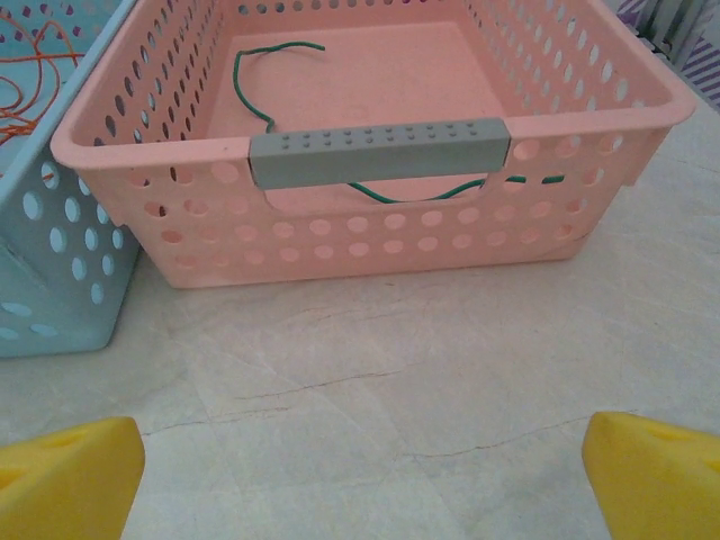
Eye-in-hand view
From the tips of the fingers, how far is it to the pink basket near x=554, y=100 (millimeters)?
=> roughly 203 mm
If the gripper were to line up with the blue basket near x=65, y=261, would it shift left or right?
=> The answer is left.
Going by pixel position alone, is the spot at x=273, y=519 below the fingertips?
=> Yes.
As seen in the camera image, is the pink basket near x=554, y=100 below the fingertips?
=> No.
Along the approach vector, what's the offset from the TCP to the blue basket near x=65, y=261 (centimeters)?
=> The blue basket near x=65, y=261 is 7.1 cm ahead.
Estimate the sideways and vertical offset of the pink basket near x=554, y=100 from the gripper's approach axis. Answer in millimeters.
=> Go 98 mm right and 52 mm up.
